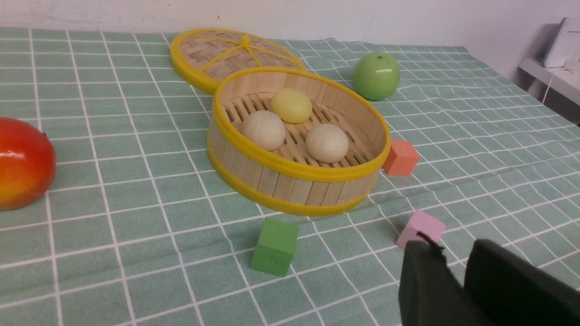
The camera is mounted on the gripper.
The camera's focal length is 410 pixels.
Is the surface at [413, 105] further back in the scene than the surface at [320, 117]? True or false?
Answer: true
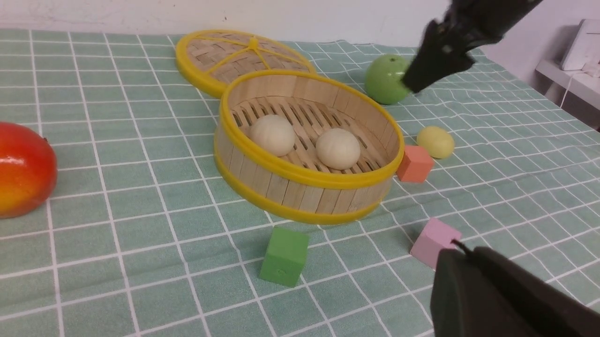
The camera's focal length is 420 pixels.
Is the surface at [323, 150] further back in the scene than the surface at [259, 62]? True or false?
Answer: false
